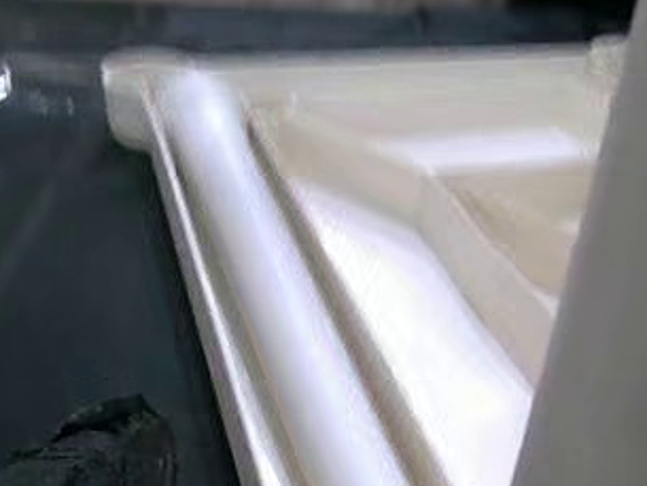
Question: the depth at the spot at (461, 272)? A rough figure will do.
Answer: 35cm

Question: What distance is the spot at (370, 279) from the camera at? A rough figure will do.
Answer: 34cm

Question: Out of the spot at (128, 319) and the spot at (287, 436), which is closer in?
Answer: The spot at (287, 436)

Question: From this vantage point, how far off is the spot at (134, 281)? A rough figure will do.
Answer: 37cm

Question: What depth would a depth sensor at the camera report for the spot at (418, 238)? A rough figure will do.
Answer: 38cm

